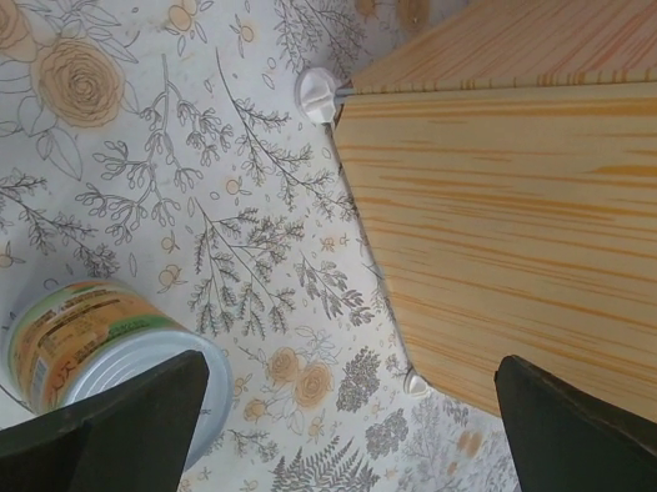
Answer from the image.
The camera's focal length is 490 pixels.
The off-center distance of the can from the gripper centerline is 4 inches to the left.
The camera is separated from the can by 8 inches.
